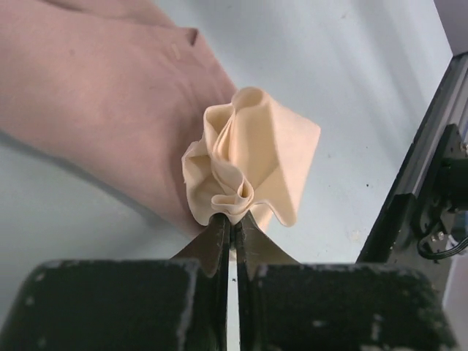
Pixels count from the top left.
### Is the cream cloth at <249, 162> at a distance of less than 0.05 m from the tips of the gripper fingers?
Yes

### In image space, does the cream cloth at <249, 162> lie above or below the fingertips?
Above

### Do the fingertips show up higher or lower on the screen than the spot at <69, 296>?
Higher

